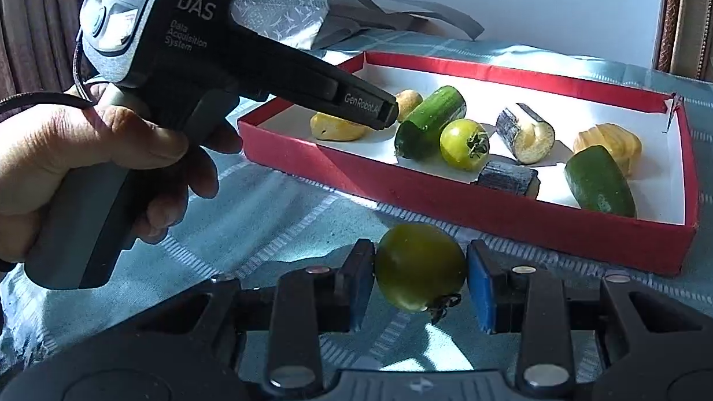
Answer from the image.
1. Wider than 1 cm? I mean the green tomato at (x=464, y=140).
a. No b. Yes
b
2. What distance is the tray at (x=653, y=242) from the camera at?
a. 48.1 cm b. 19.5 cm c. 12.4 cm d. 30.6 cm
b
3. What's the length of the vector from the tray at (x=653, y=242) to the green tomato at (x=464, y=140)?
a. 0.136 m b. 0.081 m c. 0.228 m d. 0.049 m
a
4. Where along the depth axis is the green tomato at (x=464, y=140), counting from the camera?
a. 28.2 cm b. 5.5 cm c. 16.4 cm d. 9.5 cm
a
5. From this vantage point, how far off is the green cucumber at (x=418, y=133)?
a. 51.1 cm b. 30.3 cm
b
